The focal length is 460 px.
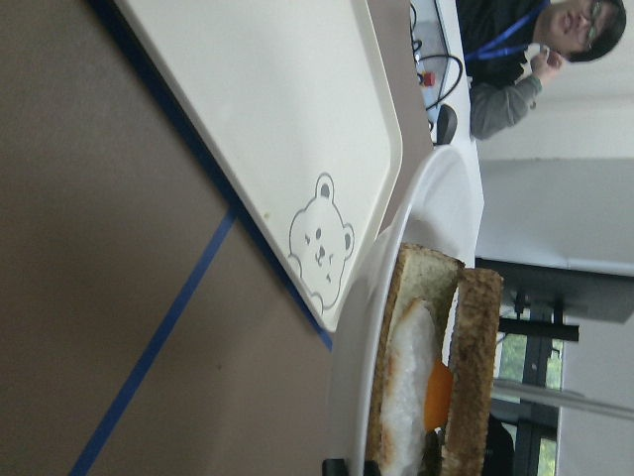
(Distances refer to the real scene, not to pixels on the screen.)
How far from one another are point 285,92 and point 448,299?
229mm

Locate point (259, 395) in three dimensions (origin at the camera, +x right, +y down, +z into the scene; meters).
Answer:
(-0.045, 0.119, 0.356)

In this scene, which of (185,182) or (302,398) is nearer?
(185,182)

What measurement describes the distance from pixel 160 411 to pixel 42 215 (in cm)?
13.3

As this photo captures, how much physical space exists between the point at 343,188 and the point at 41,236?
29.7 centimetres

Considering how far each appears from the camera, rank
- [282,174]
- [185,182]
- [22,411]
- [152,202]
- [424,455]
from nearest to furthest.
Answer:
1. [424,455]
2. [22,411]
3. [152,202]
4. [185,182]
5. [282,174]

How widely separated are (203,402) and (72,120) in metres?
0.188

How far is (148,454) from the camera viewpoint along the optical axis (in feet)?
0.863

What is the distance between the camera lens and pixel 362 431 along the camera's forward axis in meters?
0.162

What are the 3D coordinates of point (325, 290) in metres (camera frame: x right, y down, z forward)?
(0.007, 0.047, 0.435)

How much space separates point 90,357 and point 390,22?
484mm

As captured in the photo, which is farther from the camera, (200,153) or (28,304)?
(200,153)

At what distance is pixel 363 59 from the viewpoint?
1.565 ft

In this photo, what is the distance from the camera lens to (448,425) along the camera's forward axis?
0.176 meters

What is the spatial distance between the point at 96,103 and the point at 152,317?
4.59 inches

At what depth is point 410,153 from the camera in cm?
63.3

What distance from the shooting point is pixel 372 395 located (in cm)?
16.8

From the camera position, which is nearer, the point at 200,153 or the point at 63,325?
the point at 63,325

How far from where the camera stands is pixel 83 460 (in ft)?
0.743

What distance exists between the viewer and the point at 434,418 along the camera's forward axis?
17.5 centimetres

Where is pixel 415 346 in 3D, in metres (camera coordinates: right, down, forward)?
(0.038, 0.041, 0.177)

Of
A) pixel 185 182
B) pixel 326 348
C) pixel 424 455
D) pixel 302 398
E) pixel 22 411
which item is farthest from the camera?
pixel 326 348

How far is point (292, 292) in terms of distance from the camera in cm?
39.1
